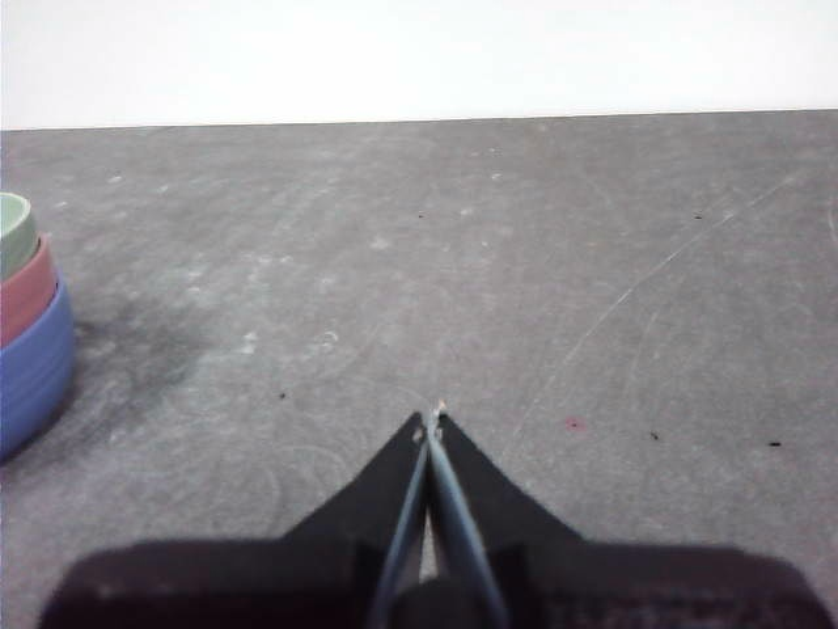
> my fingertips and the green bowl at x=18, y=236: how far apart? Tell me briefly.
Roughly 24.0 centimetres.
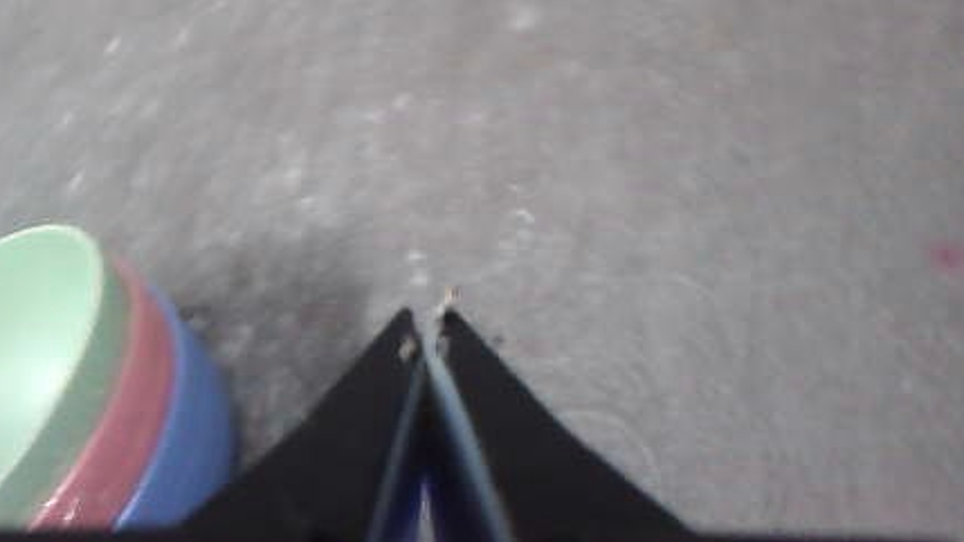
> my fingertips and the red bowl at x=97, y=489: how far apart? Tell me briefly.
Roughly 23.4 centimetres.
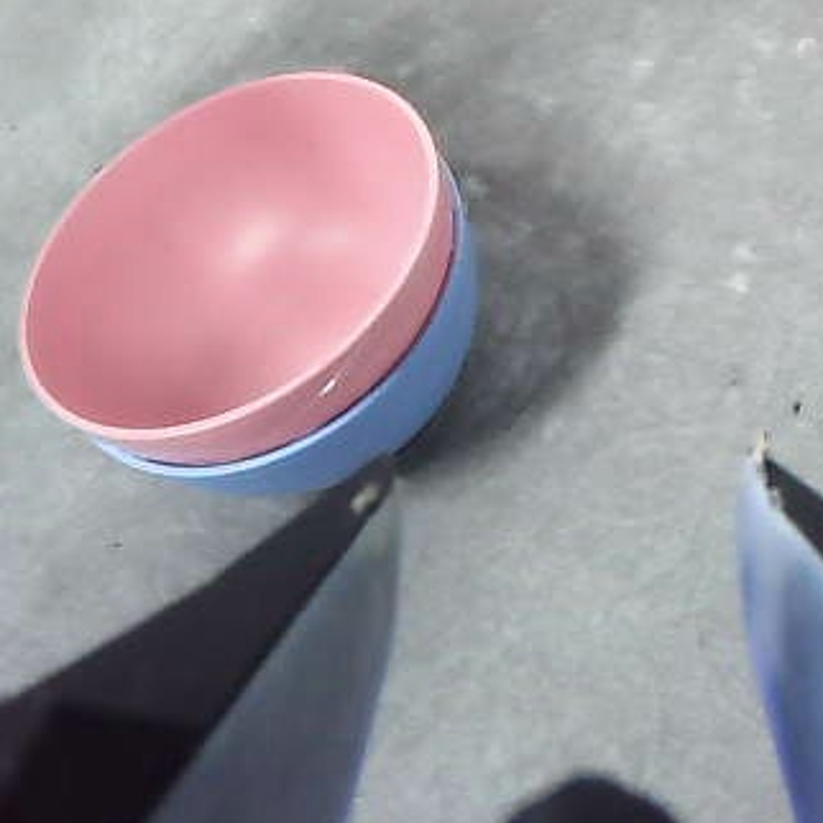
> my fingertips and the red bowl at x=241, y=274: how far apart? Tell me briefly.
Roughly 34.5 centimetres.
